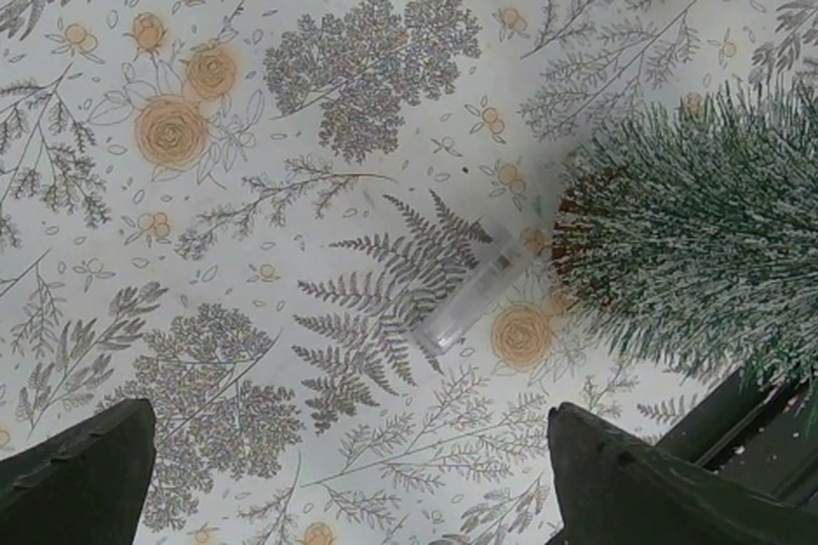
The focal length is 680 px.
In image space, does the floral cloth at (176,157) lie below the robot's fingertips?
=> No.
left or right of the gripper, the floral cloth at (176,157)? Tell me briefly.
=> From what I can see, left.
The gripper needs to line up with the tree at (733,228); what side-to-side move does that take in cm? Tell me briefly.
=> Around 13.8 cm to the right.
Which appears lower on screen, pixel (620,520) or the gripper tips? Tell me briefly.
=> Pixel (620,520) is lower in the camera image.
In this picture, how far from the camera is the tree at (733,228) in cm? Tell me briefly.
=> The depth is 24.4 cm.
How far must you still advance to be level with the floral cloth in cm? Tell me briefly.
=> Around 23.6 cm to go.
